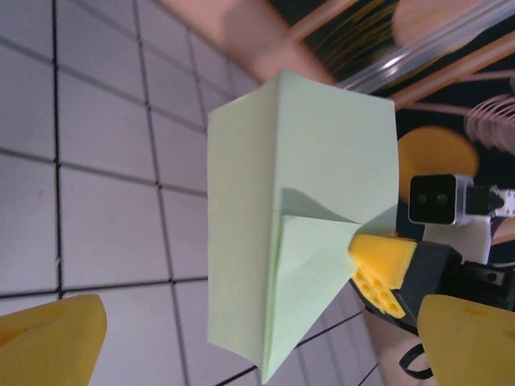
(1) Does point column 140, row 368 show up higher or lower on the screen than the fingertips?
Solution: lower
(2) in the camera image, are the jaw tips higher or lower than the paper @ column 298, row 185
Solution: lower
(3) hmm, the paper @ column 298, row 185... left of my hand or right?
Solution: right
